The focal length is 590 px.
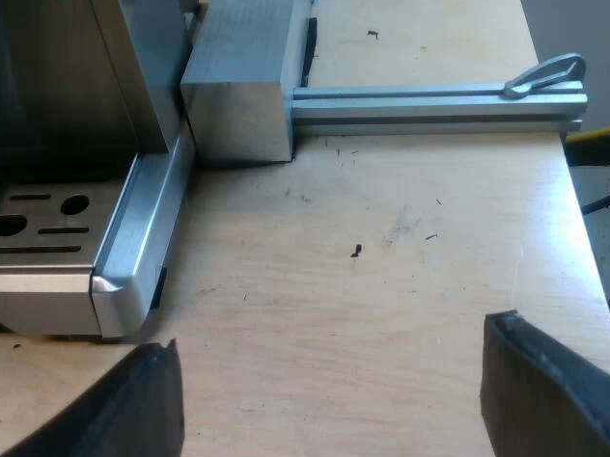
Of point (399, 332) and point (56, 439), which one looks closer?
point (56, 439)

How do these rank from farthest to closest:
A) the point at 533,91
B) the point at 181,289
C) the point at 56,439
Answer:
the point at 533,91 > the point at 181,289 > the point at 56,439

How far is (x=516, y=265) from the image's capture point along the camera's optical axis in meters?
0.407

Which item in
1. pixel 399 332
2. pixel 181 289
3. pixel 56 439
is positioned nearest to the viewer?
pixel 56 439

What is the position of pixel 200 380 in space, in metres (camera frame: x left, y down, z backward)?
(0.065, 0.095, -0.367)

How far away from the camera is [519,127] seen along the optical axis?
499 mm

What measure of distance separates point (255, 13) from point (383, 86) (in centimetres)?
12.8

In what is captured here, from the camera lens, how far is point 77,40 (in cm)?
37.6

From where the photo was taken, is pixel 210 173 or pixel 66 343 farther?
pixel 210 173

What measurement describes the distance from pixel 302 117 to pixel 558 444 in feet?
1.460

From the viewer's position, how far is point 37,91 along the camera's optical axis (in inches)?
15.94

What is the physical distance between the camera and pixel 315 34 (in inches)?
25.18

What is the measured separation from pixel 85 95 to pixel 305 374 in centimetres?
23.8

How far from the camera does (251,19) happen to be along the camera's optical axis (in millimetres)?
512

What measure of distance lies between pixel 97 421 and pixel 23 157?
409 millimetres

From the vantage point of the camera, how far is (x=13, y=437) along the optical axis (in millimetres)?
353

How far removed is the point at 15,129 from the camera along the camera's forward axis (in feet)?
1.414

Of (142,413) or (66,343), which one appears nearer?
(142,413)

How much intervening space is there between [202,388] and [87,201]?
0.495 feet

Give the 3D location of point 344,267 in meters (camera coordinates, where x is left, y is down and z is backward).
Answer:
(-0.028, 0.028, -0.419)

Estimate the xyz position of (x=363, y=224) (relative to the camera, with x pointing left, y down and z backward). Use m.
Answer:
(-0.044, -0.003, -0.447)

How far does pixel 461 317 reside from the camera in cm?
38.2

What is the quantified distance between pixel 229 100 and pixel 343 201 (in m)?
0.117
